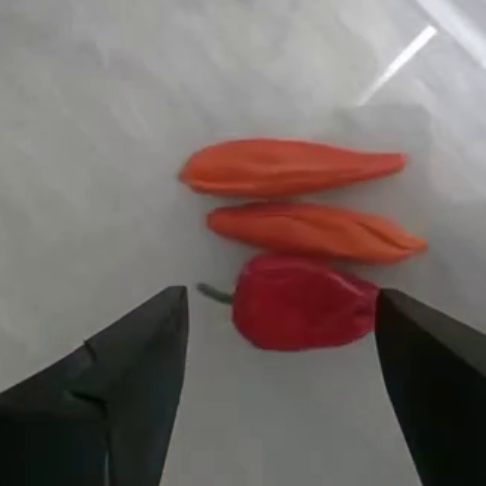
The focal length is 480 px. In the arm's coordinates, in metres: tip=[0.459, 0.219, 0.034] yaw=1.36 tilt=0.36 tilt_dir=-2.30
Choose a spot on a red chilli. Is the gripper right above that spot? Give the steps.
Red chilli: pixel (305, 303)
Where the gripper would land: (297, 286)
Error right in the picture ≈ 0.002 m
Error up in the picture ≈ -0.005 m
Picture right, in the arm's axes = (cos(yaw), sin(yaw)) = (cos(1.36), sin(1.36)) = (0.209, 0.978)
Picture up, in the arm's axes = (-sin(yaw), cos(yaw)) = (-0.978, 0.209)
Move = error right * picture right + error up * picture up = 0.002 * (0.209, 0.978) + (-0.005) * (-0.978, 0.209) = (0.005, 0.001) m
Goal = tip + move = (0.459, 0.219) + (0.005, 0.001) = (0.464, 0.220) m
Length of the move = sqrt(0.005^2 + 0.001^2) = 0.005 m
Lined up (within 0.02 m)? 0.005 < 0.02, so yes
